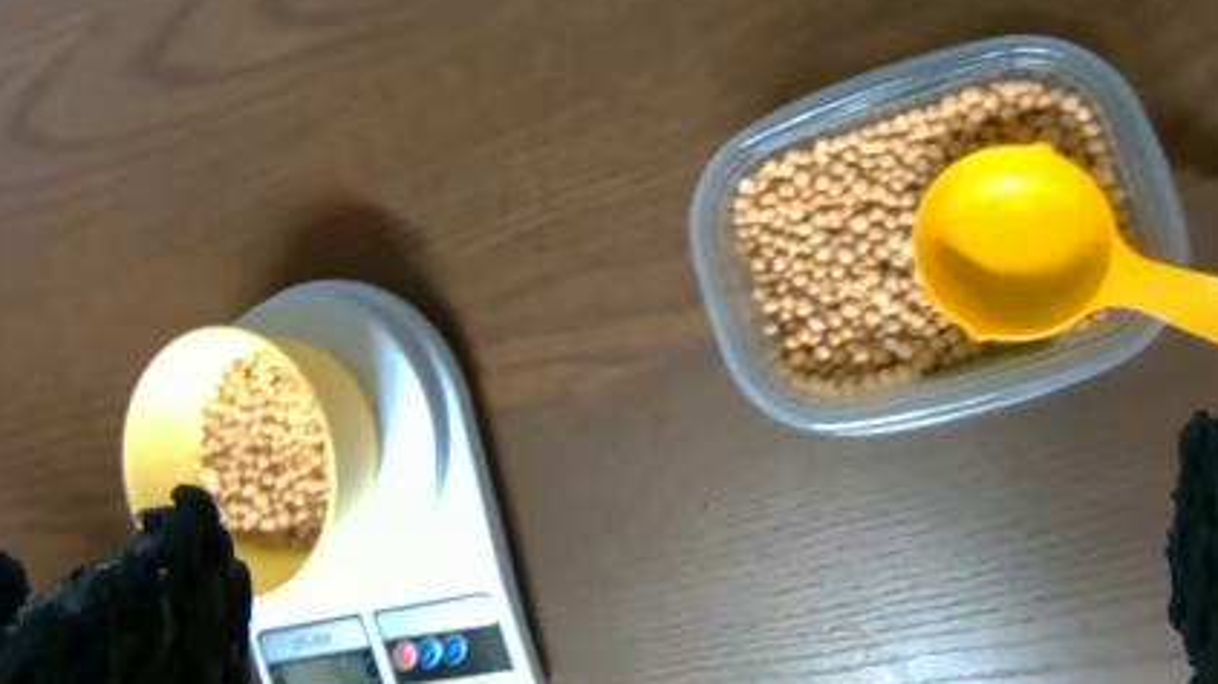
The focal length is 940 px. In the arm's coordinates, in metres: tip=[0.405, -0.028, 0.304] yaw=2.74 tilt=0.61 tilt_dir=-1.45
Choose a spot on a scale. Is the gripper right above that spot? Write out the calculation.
Scale: pixel (388, 636)
Spot straight below the gripper: (907, 377)
Offset right in the image: about -0.247 m
Offset up in the image: about -0.134 m
Image right, in the arm's axes = (cos(yaw), sin(yaw)) = (cos(2.74), sin(2.74)) = (-0.920, 0.391)
Image up, in the arm's axes = (-sin(yaw), cos(yaw)) = (-0.391, -0.920)
Move = offset right * image right + offset up * image up = -0.247 * (-0.920, 0.391) + (-0.134) * (-0.391, -0.920) = (0.280, 0.027) m
Goal = tip + move = (0.405, -0.028) + (0.280, 0.027) = (0.685, -0.001) m
Distance to move = sqrt(0.280^2 + 0.027^2) = 0.281 m
Lined up (within 0.02 m)? 0.281 >= 0.02, so no
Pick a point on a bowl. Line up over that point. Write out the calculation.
Bowl: pixel (1037, 367)
Spot straight below the gripper: (907, 377)
Offset right in the image: about 0.043 m
Offset up in the image: about 0.005 m
Image right, in the arm's axes = (cos(yaw), sin(yaw)) = (cos(2.74), sin(2.74)) = (-0.920, 0.391)
Image up, in the arm's axes = (-sin(yaw), cos(yaw)) = (-0.391, -0.920)
Move = offset right * image right + offset up * image up = 0.043 * (-0.920, 0.391) + 0.005 * (-0.391, -0.920) = (-0.042, 0.012) m
Goal = tip + move = (0.405, -0.028) + (-0.042, 0.012) = (0.363, -0.016) m
Distance to move = sqrt((-0.042)^2 + 0.012^2) = 0.044 m
Lined up already (within 0.02 m)? 0.044 >= 0.02, so no
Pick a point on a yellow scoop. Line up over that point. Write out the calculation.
Yellow scoop: pixel (1031, 264)
Spot straight below the gripper: (907, 377)
Offset right in the image: about 0.043 m
Offset up in the image: about 0.040 m
Image right, in the arm's axes = (cos(yaw), sin(yaw)) = (cos(2.74), sin(2.74)) = (-0.920, 0.391)
Image up, in the arm's axes = (-sin(yaw), cos(yaw)) = (-0.391, -0.920)
Move = offset right * image right + offset up * image up = 0.043 * (-0.920, 0.391) + 0.040 * (-0.391, -0.920) = (-0.055, -0.020) m
Goal = tip + move = (0.405, -0.028) + (-0.055, -0.020) = (0.350, -0.048) m
Distance to move = sqrt((-0.055)^2 + (-0.020)^2) = 0.059 m
Lined up already (within 0.02 m)? 0.059 >= 0.02, so no
